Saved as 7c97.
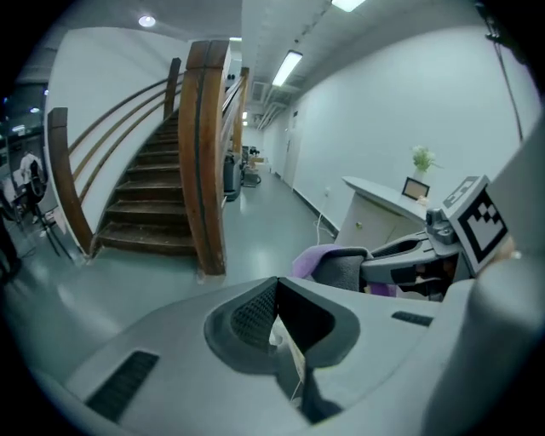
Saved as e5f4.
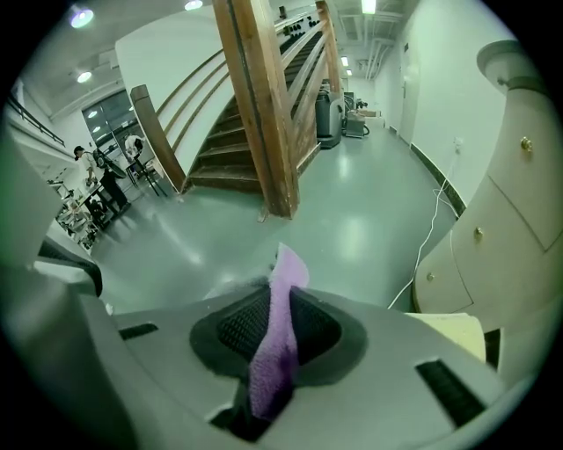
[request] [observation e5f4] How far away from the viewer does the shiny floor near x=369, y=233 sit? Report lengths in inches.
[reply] around 24.3 inches
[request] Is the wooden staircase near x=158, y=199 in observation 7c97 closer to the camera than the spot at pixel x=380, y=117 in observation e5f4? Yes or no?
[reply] yes
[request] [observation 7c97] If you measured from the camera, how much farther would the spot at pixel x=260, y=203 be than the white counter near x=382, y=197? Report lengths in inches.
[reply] around 65.8 inches
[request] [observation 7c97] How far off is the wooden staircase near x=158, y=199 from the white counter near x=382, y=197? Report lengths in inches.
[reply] around 65.9 inches
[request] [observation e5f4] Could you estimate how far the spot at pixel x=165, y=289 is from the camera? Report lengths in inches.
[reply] around 22.9 inches
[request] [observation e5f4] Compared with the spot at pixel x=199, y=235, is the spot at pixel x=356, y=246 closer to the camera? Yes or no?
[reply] yes
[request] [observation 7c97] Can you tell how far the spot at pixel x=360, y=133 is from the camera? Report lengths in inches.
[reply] around 40.7 inches
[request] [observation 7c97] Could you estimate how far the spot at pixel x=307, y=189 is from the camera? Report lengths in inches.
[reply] around 86.0 inches
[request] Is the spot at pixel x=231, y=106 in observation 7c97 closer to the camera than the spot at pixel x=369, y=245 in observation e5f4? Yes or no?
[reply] no
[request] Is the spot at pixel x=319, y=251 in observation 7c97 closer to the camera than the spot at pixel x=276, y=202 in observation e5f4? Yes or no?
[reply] yes
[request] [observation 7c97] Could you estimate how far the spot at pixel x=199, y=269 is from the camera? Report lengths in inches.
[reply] around 30.9 inches
